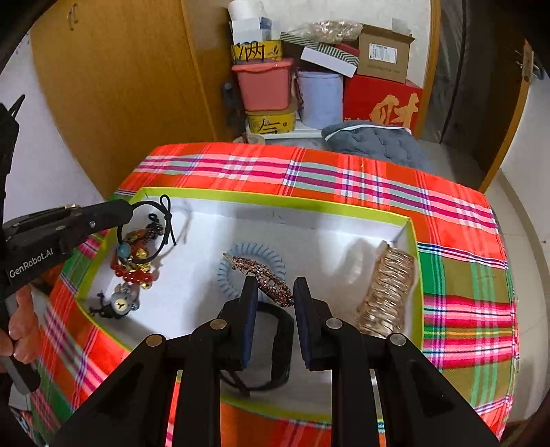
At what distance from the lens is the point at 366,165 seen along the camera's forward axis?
23.7 centimetres

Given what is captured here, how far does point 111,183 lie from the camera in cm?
80.2

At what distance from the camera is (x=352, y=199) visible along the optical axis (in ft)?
0.690

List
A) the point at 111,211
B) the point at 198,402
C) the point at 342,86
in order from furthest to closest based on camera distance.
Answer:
the point at 342,86
the point at 111,211
the point at 198,402

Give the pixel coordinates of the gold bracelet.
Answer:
(386, 292)

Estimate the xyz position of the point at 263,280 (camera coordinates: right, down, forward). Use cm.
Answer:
(-0.6, 3.1, 13.1)

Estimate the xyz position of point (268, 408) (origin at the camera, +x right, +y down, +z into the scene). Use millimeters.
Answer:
(-3, 104, 92)

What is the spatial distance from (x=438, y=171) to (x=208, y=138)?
1.312m

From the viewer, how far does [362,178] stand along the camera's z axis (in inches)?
8.88

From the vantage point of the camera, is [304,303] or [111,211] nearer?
[304,303]

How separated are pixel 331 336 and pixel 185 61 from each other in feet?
2.133

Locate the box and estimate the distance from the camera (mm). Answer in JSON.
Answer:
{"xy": [275, 200], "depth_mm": 179}

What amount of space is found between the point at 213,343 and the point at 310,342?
35mm

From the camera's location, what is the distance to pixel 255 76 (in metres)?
0.618

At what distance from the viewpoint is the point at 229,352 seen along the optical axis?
65 millimetres

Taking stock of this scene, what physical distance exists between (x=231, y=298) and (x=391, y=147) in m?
0.711

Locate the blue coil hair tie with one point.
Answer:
(227, 271)

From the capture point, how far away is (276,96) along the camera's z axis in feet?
2.294

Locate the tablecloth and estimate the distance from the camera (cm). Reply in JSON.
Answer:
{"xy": [344, 178], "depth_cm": 22.8}

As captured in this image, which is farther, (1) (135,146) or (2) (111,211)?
(1) (135,146)

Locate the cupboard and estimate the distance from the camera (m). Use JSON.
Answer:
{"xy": [120, 86], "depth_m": 0.416}

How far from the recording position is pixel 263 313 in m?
0.147
